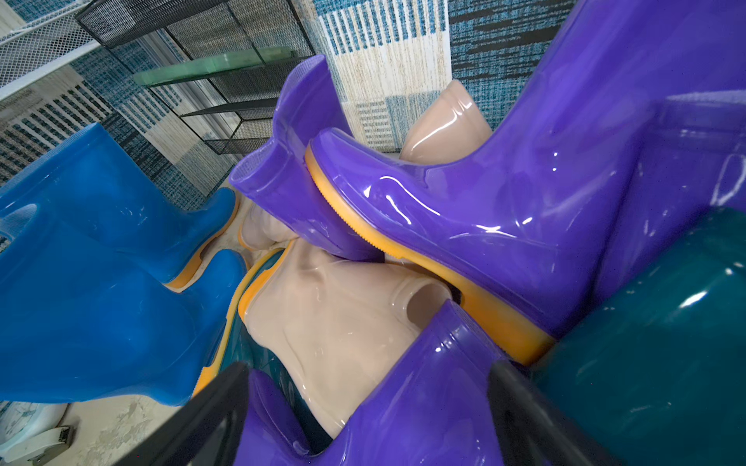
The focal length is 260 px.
If the purple shaft seen at [677, 181] were shoved to the right across the picture, would it head toward the middle or the edge?

the edge

Nudging the tall purple boot seen at [501, 219] so it sits nearer the image's vertical centre line means moving it which way, right or left?

left

If the image were mirrored left-to-right, which side would the purple shaft seen at [677, 181] be on relative to the tall purple boot seen at [501, 219], left or right?

left

